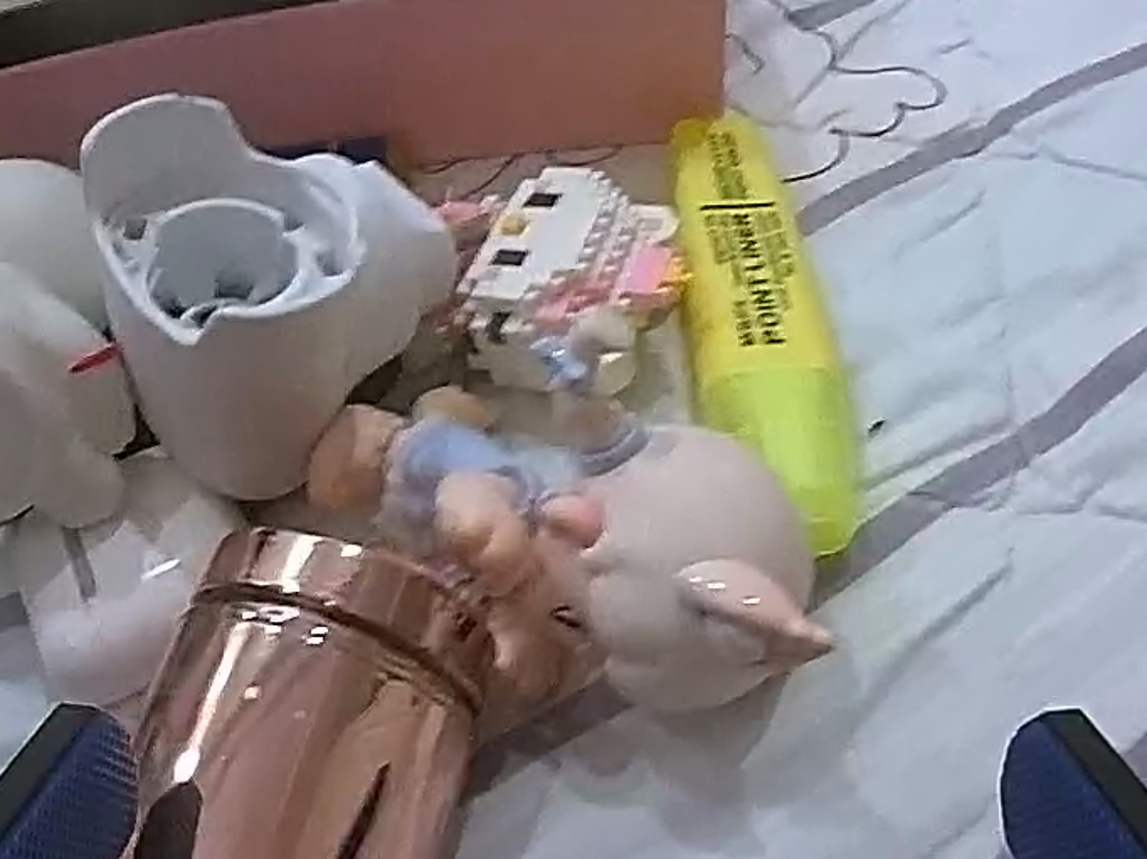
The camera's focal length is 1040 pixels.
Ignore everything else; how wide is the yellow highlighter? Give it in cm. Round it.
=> 3cm
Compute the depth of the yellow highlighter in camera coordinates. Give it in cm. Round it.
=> 18cm
